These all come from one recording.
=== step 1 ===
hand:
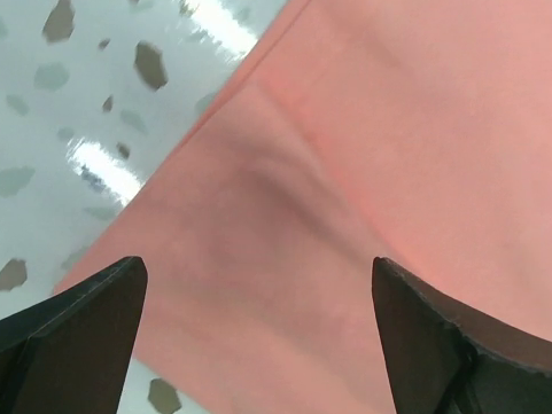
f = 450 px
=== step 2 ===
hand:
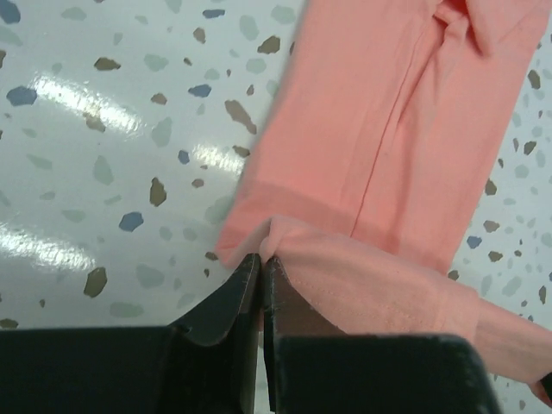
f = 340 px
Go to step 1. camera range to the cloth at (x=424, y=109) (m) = 0.208
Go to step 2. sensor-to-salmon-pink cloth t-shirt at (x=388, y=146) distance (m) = 0.281
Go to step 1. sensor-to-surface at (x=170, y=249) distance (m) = 0.213
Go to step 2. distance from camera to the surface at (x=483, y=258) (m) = 0.327
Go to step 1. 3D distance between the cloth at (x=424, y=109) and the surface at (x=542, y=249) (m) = 0.096
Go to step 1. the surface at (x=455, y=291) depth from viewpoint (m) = 0.226
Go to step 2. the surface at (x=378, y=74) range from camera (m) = 0.279
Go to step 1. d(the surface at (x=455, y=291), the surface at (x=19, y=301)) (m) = 0.213
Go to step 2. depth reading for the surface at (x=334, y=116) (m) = 0.268
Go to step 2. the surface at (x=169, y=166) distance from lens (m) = 0.234
